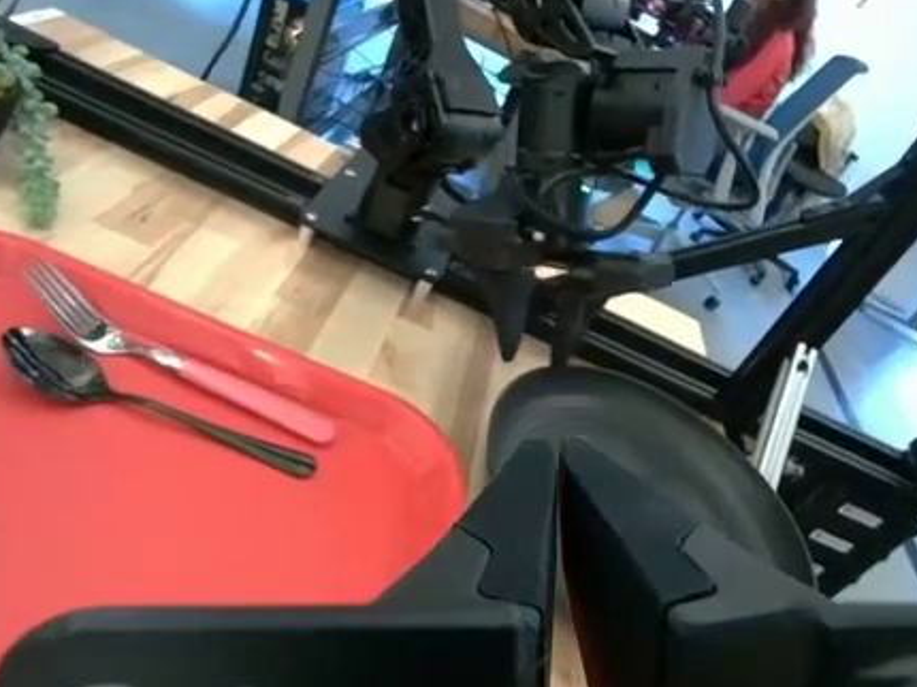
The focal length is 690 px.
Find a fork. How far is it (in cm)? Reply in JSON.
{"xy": [97, 333], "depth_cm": 39.6}
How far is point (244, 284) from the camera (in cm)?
49.7
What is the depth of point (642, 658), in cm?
6.6
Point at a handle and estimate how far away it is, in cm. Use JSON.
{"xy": [250, 395], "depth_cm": 41.0}
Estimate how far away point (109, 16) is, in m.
2.533
